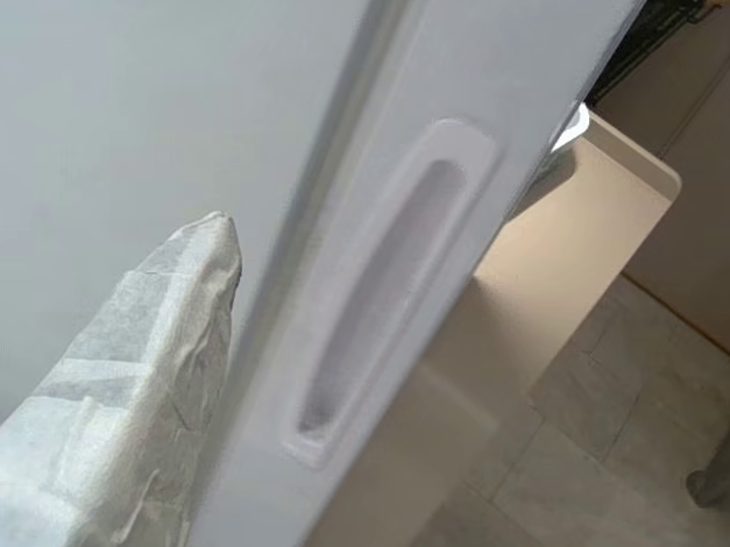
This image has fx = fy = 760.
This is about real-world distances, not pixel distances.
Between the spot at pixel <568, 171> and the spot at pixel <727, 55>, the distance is 3.6 ft.
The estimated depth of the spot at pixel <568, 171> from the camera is 2.8 ft.
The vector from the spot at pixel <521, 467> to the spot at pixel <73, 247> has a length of 4.8 ft.
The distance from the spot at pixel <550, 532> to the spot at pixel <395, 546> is 3.9 ft.
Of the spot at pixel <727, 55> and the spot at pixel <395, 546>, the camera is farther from the spot at pixel <727, 55>.
